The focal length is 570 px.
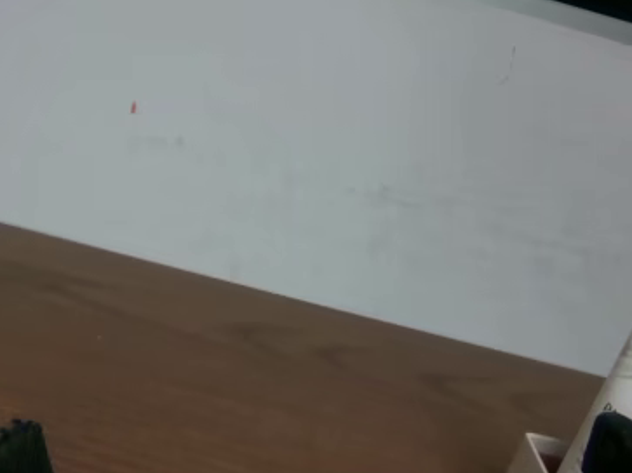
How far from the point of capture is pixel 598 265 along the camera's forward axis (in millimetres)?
628

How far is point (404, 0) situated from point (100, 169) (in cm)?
36.1

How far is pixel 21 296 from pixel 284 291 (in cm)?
27.3

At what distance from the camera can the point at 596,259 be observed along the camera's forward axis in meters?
0.626

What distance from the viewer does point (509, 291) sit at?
0.642 m

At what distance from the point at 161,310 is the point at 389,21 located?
1.176ft

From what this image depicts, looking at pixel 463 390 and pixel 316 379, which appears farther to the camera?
pixel 463 390

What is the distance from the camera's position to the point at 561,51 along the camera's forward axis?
1.825 feet

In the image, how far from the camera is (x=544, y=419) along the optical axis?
552mm

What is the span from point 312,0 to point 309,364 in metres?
0.349

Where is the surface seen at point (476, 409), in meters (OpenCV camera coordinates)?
(0.152, 0.166, 0.539)

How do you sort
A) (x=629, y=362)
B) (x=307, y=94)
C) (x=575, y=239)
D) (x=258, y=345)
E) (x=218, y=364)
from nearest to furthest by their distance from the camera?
1. (x=629, y=362)
2. (x=218, y=364)
3. (x=258, y=345)
4. (x=307, y=94)
5. (x=575, y=239)

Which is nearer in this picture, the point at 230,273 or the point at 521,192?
the point at 521,192

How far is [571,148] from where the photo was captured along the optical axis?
1.925ft

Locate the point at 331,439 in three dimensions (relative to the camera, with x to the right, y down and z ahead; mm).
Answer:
(12, 160, 442)

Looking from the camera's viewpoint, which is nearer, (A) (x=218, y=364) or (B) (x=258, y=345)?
(A) (x=218, y=364)

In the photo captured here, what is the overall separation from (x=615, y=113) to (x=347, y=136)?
270mm

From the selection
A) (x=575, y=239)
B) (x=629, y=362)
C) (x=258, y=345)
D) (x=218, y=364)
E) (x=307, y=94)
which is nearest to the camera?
(x=629, y=362)

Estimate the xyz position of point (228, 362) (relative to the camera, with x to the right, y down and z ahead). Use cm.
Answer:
(-7.8, 11.3, 50.0)

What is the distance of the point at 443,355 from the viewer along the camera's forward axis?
62.3 centimetres

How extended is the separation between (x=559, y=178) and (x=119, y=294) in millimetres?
468

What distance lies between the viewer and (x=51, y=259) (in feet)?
1.915

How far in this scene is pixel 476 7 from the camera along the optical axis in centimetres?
54.6
